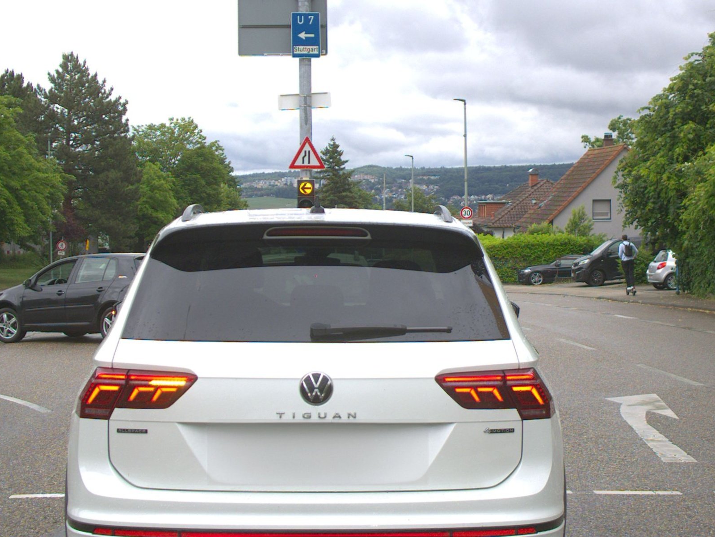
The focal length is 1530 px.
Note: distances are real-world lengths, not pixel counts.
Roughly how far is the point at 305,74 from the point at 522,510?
2936 centimetres

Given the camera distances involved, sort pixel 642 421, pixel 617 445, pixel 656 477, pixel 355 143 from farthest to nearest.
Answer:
1. pixel 355 143
2. pixel 642 421
3. pixel 617 445
4. pixel 656 477

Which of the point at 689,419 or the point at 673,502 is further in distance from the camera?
the point at 689,419

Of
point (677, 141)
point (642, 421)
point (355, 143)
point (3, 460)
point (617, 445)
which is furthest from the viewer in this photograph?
point (677, 141)

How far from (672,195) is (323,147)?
52.3 ft

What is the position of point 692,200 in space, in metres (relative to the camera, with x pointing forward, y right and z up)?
(45.43, 9.96, 2.02)

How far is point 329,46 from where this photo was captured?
33907mm

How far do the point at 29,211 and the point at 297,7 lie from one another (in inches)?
1890

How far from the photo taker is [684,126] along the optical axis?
46572mm

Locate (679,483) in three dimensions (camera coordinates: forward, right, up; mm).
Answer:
(9906, 2086, -1377)

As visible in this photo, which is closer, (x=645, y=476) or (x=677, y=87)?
(x=645, y=476)

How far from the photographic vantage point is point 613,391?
16100mm

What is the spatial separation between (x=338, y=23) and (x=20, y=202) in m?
47.1

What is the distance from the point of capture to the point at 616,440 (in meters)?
12.1

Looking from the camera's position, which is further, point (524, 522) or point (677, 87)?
point (677, 87)

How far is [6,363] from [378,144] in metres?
14.6

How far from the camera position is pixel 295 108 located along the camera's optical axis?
34.1 m

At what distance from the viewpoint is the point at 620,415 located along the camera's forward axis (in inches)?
543

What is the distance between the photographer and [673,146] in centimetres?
4672

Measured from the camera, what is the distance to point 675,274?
53.9m

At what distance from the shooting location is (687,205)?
45473 mm

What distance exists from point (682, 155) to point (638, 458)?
1421 inches

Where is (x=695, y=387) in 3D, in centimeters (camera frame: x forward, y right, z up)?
(1653, 365, -128)
